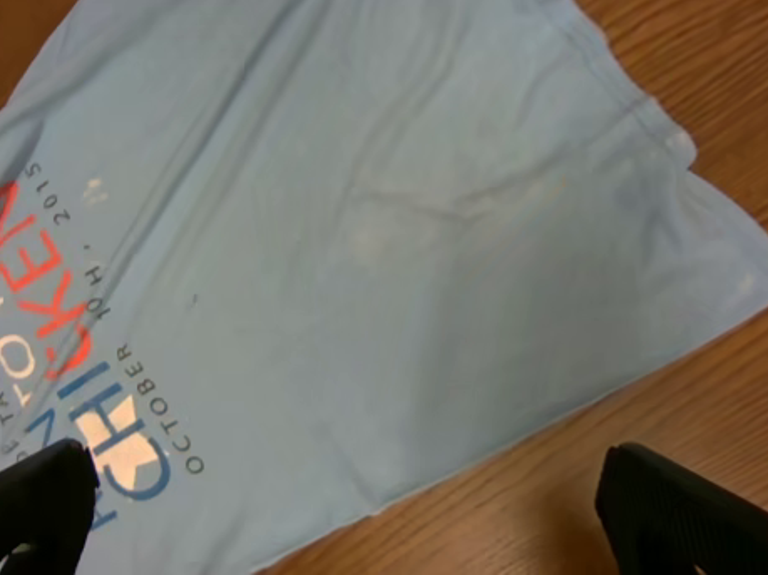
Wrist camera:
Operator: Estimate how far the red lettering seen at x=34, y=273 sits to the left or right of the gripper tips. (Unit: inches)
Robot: 10 inches left
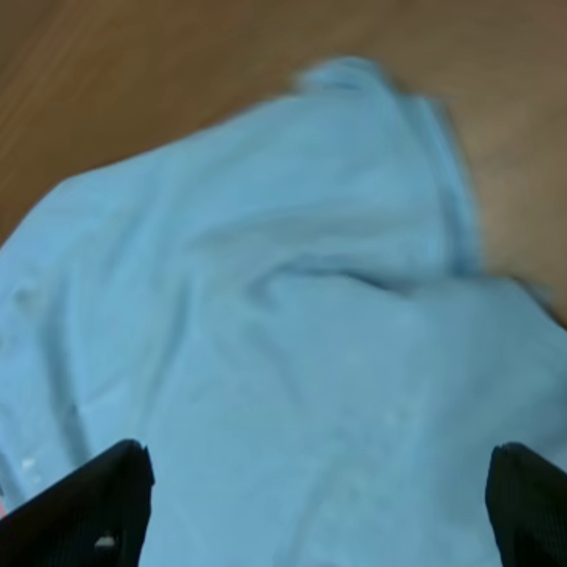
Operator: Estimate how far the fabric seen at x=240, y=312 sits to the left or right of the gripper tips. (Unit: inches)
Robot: 2 inches left
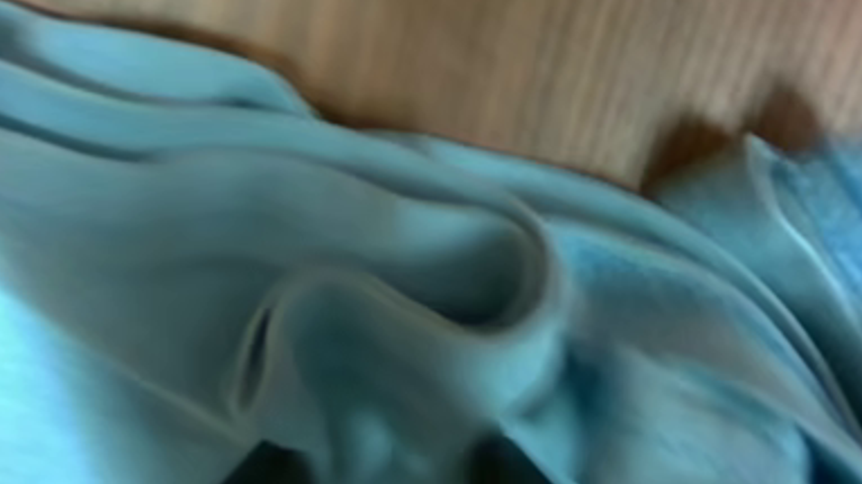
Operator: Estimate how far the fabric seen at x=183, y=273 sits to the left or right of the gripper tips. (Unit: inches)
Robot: 1 inch left
